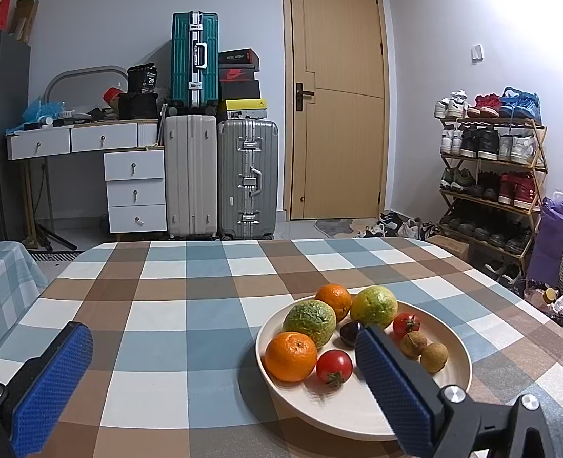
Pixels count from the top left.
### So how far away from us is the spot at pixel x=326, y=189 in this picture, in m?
about 3.365 metres

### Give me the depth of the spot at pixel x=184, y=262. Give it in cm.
about 58.8 centimetres

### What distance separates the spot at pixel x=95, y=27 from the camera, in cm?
about 210.3 centimetres

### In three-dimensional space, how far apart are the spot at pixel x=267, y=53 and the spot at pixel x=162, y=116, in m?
about 1.413 metres

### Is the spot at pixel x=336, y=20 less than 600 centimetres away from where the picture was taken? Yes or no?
yes

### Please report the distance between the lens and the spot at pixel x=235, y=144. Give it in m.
about 2.069 metres

